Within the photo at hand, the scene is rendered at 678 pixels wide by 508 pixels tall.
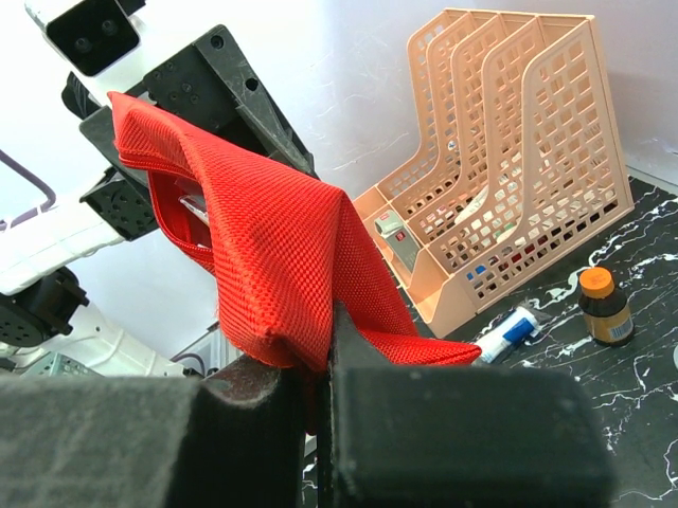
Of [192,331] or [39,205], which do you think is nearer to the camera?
[39,205]

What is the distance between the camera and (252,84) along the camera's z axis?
25.6cm

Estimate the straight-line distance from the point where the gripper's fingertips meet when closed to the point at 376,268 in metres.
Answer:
0.025

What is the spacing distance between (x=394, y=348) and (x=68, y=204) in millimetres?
380

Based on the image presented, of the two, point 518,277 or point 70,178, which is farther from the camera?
point 70,178

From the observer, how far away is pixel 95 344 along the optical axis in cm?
54.1

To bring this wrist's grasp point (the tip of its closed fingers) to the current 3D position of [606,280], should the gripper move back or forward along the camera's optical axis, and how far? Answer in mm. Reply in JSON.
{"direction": "forward", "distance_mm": 260}

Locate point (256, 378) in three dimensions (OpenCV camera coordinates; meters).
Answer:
(-0.015, 0.022, 0.075)

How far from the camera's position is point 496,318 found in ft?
1.862

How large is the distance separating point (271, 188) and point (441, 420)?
9.7 cm

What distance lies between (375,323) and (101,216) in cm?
33.2

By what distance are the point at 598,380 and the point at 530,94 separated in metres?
0.315

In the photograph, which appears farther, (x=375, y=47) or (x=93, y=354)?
(x=375, y=47)

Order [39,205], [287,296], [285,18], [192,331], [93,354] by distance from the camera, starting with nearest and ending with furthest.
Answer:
[287,296] < [39,205] < [93,354] < [285,18] < [192,331]

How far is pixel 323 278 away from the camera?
111mm

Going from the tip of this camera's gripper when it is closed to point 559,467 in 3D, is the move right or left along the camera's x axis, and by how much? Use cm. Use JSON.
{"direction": "right", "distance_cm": 2.4}

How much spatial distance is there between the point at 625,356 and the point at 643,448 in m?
0.098

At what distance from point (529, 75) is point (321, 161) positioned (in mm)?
460

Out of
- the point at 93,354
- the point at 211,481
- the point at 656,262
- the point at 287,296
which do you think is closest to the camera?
the point at 211,481

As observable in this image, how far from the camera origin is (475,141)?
2.067ft

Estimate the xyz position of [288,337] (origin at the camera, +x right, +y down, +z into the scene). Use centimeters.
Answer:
(-1.1, 1.7, 9.0)

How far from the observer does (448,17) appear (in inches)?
26.16

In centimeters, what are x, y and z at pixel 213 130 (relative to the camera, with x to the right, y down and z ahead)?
(-8.2, -8.3, 27.0)

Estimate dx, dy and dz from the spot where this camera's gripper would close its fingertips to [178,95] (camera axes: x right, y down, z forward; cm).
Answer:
(-9.3, -11.8, 10.9)

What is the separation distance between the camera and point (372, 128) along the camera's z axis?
80.8cm

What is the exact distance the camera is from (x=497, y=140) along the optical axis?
54.6cm

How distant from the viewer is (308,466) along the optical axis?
0.579 meters
